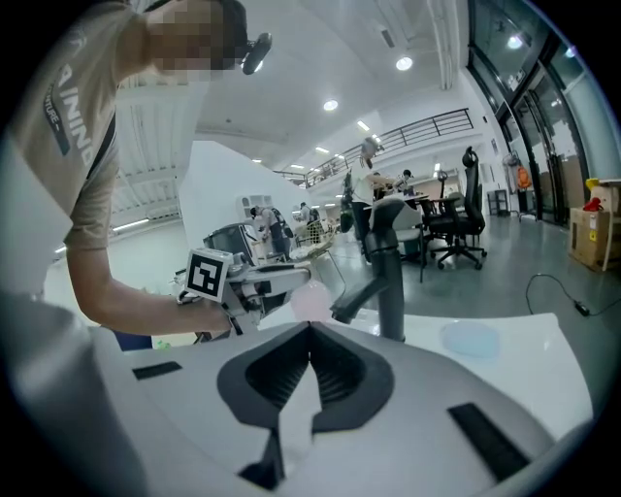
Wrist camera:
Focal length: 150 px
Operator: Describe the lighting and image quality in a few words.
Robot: Brightly lit, with strong fisheye distortion
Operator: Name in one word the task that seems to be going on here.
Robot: Teleoperation
Operator: Range to the spot located at [385, 268]? Answer in a sentence.
Robot: The spot located at [385, 268] sits 0.18 m from the camera.
Operator: How far is the spot located at [311, 297] from where the picture was taken? Answer in a sentence.
Robot: The spot located at [311, 297] appears at a camera distance of 0.23 m.
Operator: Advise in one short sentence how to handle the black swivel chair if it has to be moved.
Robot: Hold it by the backrest and roll it slowly on its casters.
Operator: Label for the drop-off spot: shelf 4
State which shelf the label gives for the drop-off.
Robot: Shelf 4
